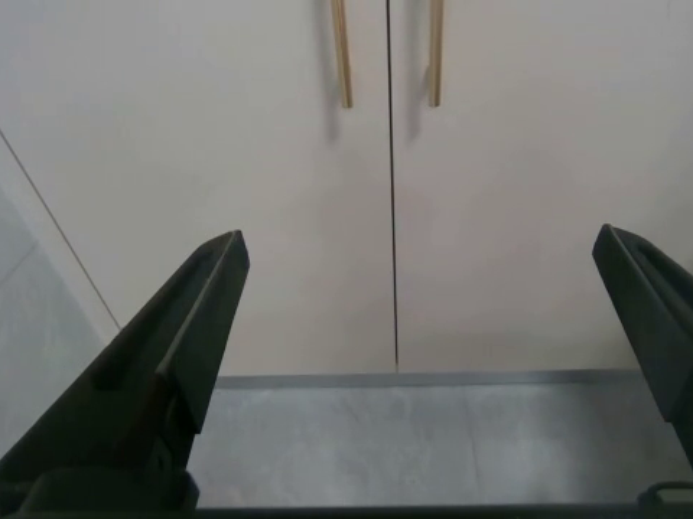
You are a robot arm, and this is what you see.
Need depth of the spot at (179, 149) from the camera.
The depth is 51.8 cm.

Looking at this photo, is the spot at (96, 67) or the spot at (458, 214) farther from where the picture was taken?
Probably the spot at (458, 214).

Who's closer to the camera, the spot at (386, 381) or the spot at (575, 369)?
It's the spot at (575, 369).

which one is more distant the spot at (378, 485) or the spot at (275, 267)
The more distant is the spot at (378, 485).

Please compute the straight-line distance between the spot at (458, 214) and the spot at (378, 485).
roughly 48.3 cm

